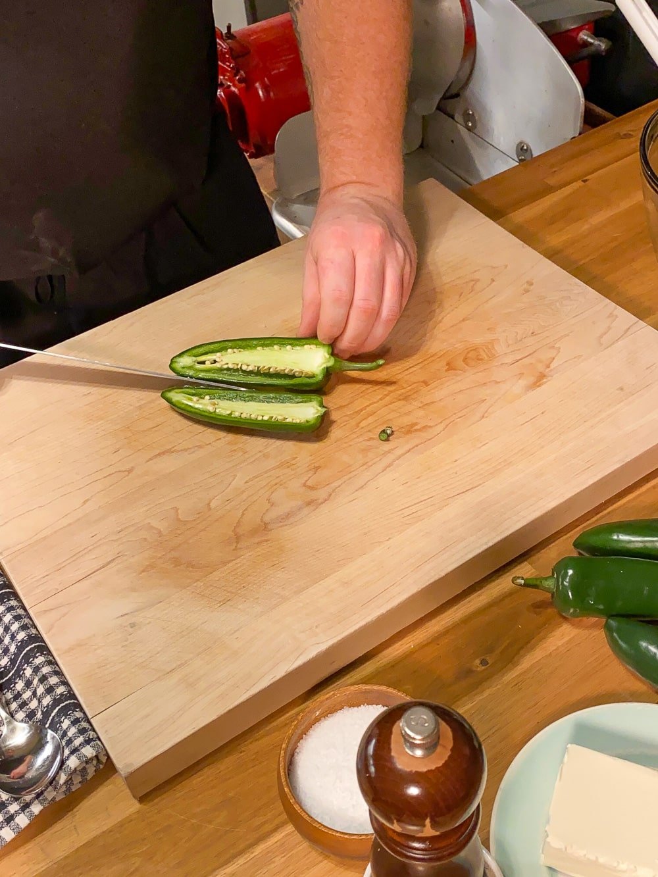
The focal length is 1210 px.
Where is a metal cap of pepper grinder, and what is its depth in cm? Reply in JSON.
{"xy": [420, 731], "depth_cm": 44.5}
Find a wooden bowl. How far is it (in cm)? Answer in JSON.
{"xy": [288, 750], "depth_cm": 56.9}
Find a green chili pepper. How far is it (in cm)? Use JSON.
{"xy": [266, 362], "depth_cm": 75.6}
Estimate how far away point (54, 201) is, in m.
0.798
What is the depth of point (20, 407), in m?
0.743
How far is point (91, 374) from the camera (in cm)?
76.2
